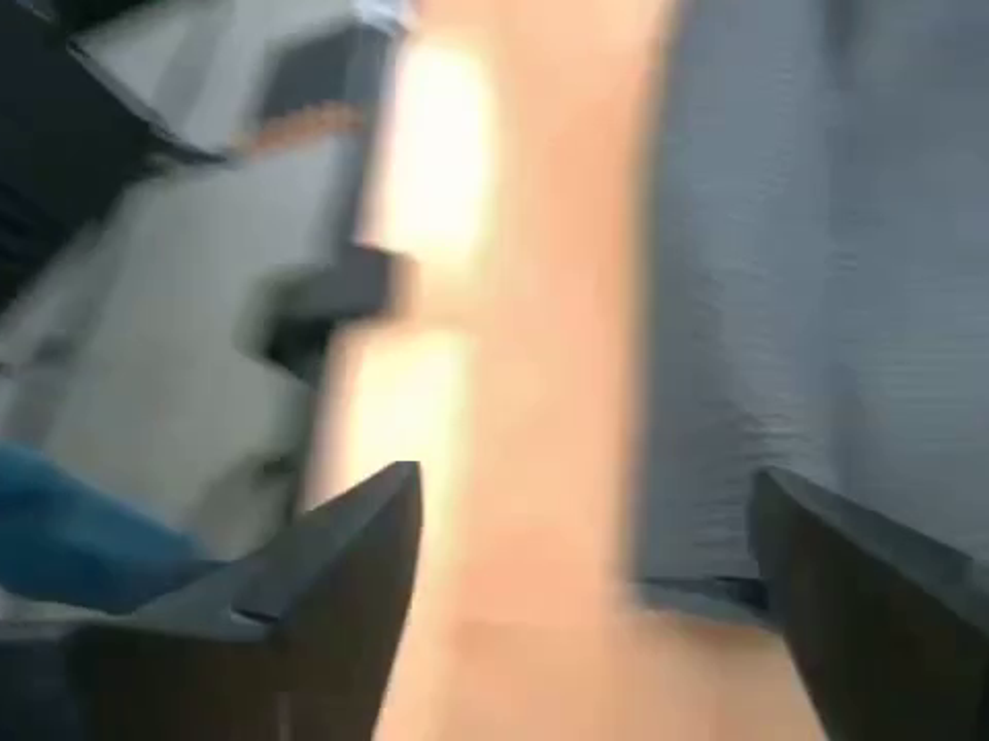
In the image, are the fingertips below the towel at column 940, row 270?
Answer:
Yes.
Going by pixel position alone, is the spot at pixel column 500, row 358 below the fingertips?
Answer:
No.
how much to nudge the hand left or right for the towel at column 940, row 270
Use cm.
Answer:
Around 9 cm right.
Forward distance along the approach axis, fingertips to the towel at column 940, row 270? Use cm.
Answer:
That'd be 6 cm.
